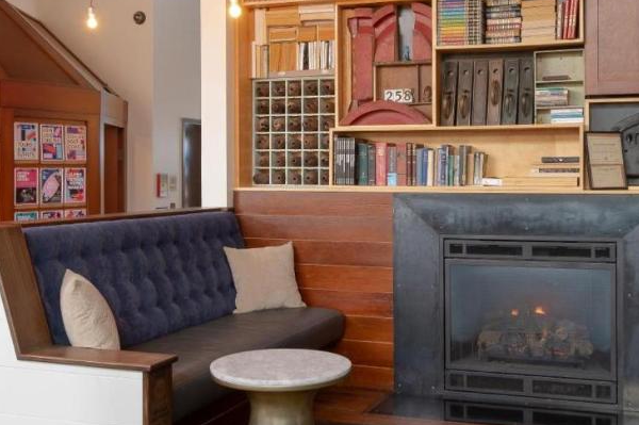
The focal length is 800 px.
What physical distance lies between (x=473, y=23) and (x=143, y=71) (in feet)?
14.6

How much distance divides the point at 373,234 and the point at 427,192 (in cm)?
40

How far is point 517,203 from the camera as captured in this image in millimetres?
4291

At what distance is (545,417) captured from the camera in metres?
4.01

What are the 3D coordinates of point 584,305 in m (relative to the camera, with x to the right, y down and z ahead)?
(1.40, 0.49, 4.22)

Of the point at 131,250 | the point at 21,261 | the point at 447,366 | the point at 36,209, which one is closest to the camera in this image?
the point at 21,261

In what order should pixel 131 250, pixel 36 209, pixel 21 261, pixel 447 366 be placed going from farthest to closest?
1. pixel 36 209
2. pixel 447 366
3. pixel 131 250
4. pixel 21 261

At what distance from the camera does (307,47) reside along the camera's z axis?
5.04 metres

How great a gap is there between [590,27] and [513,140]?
2.60 ft

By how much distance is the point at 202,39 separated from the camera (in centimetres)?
501

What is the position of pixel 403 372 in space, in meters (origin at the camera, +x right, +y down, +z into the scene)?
(0.47, 0.90, 4.54)

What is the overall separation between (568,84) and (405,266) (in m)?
1.40

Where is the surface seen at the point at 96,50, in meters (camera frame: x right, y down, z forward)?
(-2.27, -1.65, 8.23)

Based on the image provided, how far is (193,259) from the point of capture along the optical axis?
4.23 meters

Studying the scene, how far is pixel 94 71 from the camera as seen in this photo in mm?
8257

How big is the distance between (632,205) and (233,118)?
2413mm

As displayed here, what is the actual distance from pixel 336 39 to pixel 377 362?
1.94 metres

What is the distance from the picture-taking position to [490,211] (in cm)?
435

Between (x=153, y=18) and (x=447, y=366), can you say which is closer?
(x=447, y=366)

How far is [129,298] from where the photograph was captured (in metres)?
3.56

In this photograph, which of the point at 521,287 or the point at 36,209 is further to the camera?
the point at 36,209

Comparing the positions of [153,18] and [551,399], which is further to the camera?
[153,18]

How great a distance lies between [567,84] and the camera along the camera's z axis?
14.8ft
